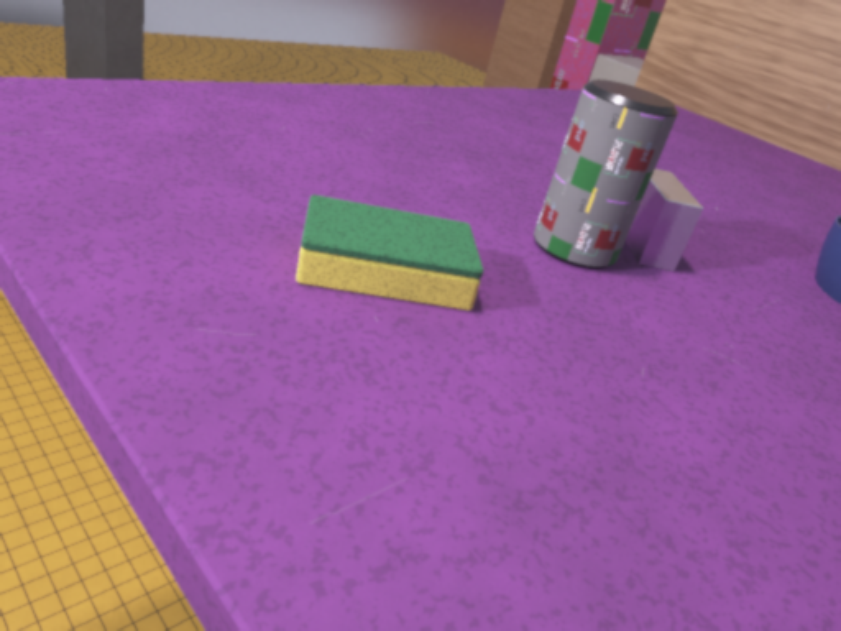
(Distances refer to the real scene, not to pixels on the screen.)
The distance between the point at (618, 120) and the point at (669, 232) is 11 centimeters.
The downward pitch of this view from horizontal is 31 degrees.
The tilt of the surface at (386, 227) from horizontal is 0 degrees.
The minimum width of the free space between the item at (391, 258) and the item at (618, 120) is 8 centimeters.
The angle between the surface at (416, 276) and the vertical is 2 degrees.
